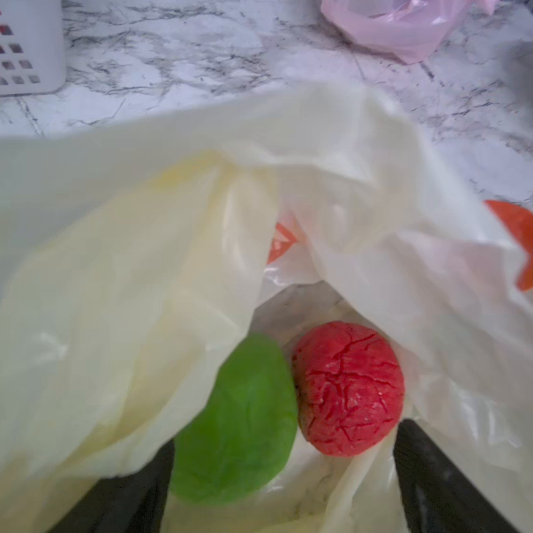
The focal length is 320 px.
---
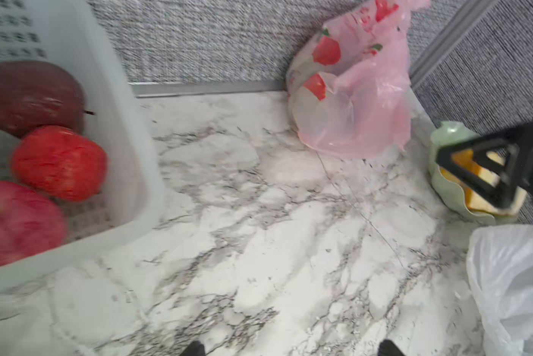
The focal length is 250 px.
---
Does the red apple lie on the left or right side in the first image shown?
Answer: right
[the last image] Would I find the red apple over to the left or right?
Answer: left
